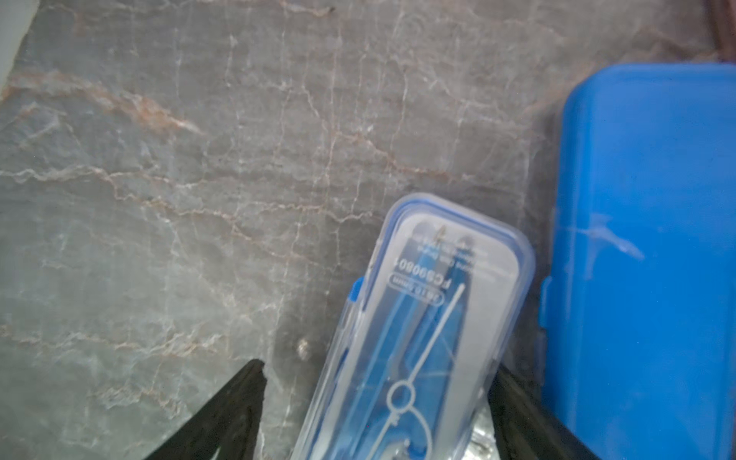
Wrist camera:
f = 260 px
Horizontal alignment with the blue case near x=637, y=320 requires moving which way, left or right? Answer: right
